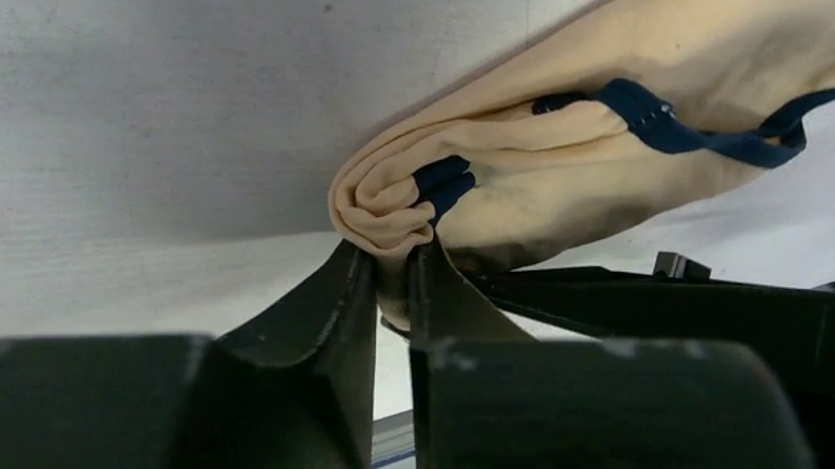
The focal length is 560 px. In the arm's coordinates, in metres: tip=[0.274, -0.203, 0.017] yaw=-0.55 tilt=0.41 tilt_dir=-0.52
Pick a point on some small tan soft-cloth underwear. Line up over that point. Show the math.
Small tan soft-cloth underwear: pixel (762, 22)
Spot straight below the gripper: (391, 210)
Error right in the image ~ 0.091 m
Error up in the image ~ 0.045 m
Image right, in the arm's axes = (cos(yaw), sin(yaw)) = (cos(-0.55), sin(-0.55)) = (0.853, -0.523)
Image up, in the arm's axes = (-sin(yaw), cos(yaw)) = (0.523, 0.853)
Move = error right * image right + error up * image up = 0.091 * (0.853, -0.523) + 0.045 * (0.523, 0.853) = (0.101, -0.009) m
New position = tip + move = (0.274, -0.203) + (0.101, -0.009) = (0.375, -0.212) m
Distance to move = sqrt(0.101**2 + (-0.009)**2) = 0.101 m
Already lined up (within 0.02 m)? 0.101 >= 0.02, so no
